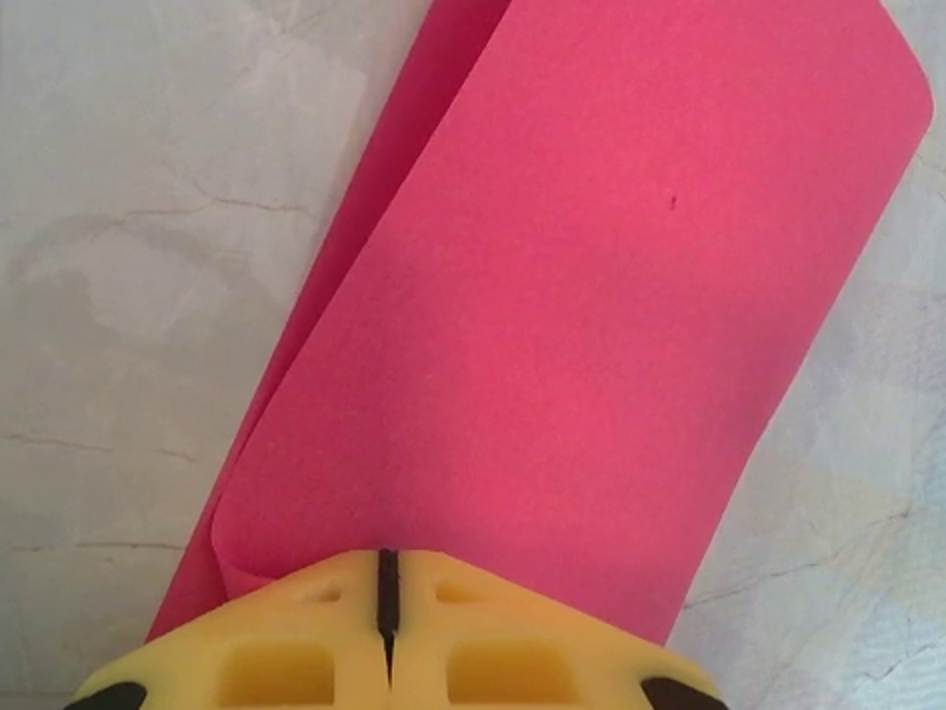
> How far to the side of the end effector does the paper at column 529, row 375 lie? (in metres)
right: 0.018 metres
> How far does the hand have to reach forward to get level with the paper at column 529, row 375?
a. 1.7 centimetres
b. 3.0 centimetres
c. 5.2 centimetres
a. 1.7 centimetres
